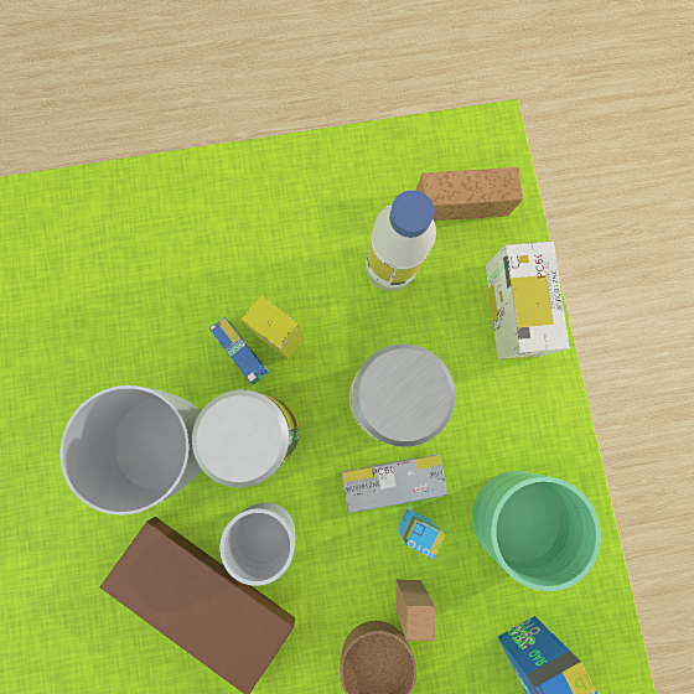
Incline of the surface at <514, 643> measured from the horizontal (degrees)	90
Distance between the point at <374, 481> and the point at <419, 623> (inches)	5
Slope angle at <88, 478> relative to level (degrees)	89
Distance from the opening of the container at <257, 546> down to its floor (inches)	2
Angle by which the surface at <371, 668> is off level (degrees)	0
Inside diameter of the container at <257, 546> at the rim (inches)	2
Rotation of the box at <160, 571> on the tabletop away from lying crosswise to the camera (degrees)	35
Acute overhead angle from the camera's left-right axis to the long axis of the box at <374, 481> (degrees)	10
